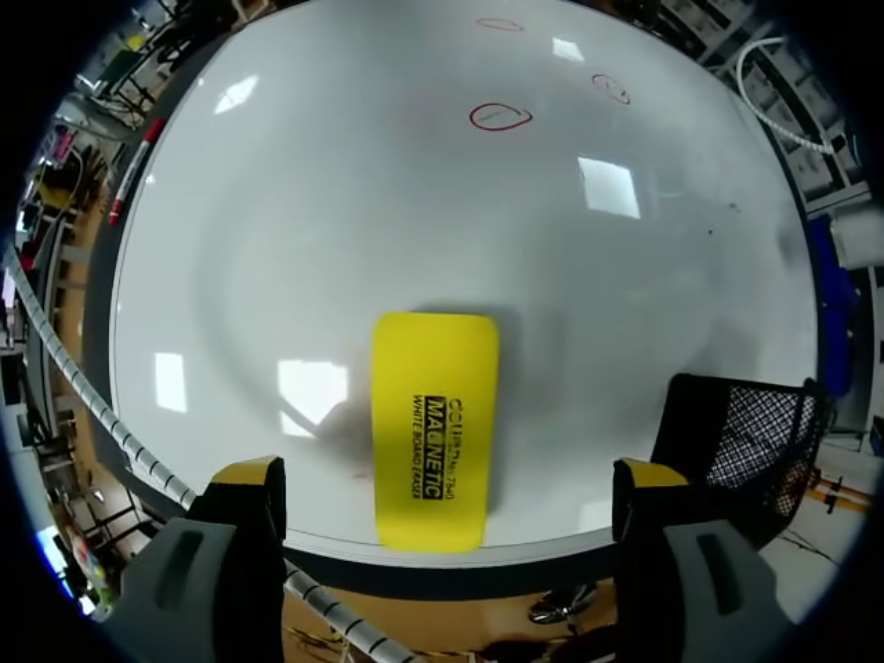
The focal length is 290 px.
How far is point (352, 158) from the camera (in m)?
0.14
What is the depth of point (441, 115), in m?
0.14
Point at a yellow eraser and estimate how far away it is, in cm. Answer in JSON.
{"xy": [434, 359], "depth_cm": 11.1}
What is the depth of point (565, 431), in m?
0.14
